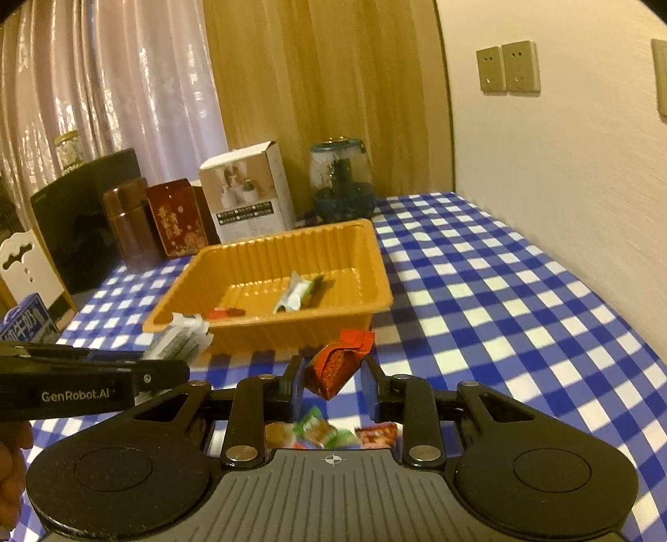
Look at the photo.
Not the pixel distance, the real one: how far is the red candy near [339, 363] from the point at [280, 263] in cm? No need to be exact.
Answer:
Roughly 35 centimeters.
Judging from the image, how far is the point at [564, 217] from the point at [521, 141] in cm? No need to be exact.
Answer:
Approximately 15 centimeters.
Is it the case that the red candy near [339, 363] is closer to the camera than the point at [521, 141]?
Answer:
Yes.
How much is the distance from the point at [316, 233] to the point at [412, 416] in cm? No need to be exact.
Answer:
About 40 centimeters.
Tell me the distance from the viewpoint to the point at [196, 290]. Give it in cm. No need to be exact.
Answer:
That's 42 centimeters.
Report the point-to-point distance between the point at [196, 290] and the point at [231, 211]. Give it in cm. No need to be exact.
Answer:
I'd say 19 centimeters.
